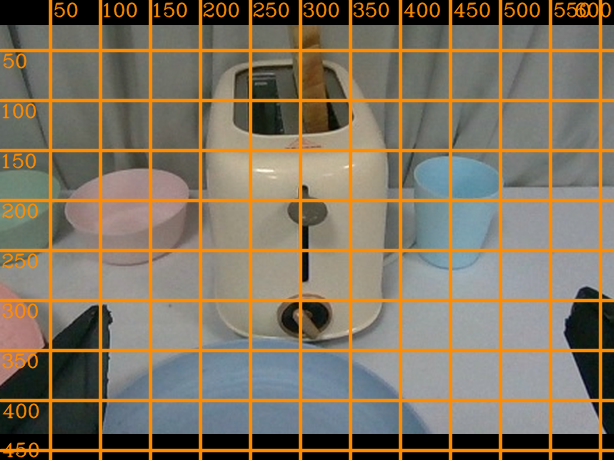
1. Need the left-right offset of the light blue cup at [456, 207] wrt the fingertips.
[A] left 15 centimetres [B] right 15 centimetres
[B] right 15 centimetres
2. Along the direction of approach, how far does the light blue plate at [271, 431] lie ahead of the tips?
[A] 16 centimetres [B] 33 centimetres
[A] 16 centimetres
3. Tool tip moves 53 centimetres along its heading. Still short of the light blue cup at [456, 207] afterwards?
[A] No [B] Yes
[A] No
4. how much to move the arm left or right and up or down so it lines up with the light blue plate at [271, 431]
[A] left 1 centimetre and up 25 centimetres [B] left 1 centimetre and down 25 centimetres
[B] left 1 centimetre and down 25 centimetres
